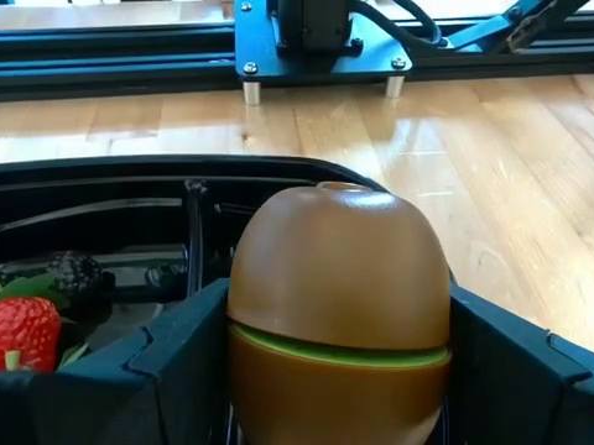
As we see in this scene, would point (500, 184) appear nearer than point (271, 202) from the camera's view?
No

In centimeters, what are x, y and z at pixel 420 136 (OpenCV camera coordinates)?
(8.3, -5.8, 27.1)

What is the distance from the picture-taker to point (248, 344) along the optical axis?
82 millimetres

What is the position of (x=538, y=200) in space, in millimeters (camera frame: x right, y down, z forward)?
(141, -13, 233)

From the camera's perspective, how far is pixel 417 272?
0.083 meters

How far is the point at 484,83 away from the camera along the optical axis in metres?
0.316

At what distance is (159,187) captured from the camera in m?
0.178

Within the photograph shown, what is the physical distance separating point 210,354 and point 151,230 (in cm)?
11.9

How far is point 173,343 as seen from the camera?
0.068m

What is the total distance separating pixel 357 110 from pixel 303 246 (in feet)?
0.746

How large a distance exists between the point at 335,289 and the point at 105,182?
135mm

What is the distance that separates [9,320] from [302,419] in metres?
0.127

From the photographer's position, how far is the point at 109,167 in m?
0.172

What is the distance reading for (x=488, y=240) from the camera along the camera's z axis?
0.702 feet

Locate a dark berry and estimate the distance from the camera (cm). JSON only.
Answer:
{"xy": [77, 268], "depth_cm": 17.6}

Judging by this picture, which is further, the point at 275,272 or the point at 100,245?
the point at 100,245

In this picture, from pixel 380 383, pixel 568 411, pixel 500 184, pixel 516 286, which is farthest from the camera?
pixel 500 184

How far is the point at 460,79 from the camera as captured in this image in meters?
0.319

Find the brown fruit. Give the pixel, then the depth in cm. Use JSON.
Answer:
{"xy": [337, 283], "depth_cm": 7.9}
